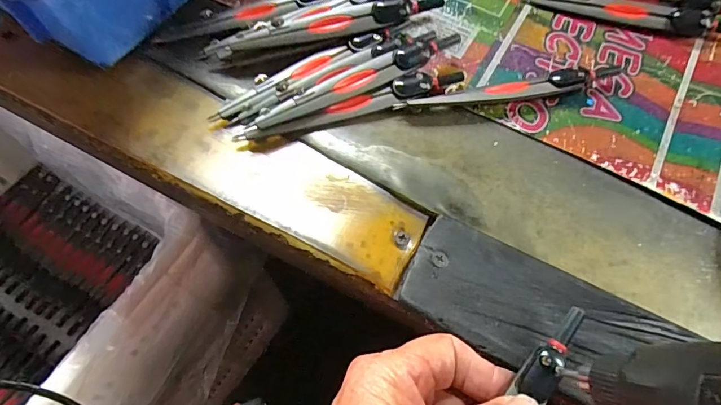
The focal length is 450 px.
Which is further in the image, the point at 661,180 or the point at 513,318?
the point at 661,180

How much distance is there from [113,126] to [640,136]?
0.29 m

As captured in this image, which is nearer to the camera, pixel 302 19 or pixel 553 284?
pixel 553 284

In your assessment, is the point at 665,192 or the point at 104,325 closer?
the point at 665,192

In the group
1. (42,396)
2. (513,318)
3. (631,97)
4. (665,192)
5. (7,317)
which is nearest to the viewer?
(513,318)

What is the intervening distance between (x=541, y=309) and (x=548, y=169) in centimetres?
8.0

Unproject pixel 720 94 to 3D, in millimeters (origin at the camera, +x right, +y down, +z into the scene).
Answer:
(212, -64, 265)

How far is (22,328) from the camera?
48.6cm

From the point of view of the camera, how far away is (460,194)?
0.755 feet

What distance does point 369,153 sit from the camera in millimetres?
238

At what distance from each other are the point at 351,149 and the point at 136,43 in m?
0.15

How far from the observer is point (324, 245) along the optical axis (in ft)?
0.71

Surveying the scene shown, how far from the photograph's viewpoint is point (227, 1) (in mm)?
290

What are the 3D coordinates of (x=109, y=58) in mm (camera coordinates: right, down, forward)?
(-142, -81, 254)

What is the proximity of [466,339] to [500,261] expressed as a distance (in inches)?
1.56

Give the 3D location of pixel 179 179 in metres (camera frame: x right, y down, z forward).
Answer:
(-0.095, -0.012, 0.236)

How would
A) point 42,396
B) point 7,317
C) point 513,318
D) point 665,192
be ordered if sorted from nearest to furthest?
1. point 513,318
2. point 665,192
3. point 42,396
4. point 7,317

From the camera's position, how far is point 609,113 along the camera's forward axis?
0.26m

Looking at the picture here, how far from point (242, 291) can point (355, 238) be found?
0.24 m

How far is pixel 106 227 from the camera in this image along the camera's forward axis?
0.53 meters

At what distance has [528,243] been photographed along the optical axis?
0.22 metres

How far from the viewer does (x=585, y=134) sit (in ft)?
0.82

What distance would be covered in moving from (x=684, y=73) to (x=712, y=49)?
0.099 ft
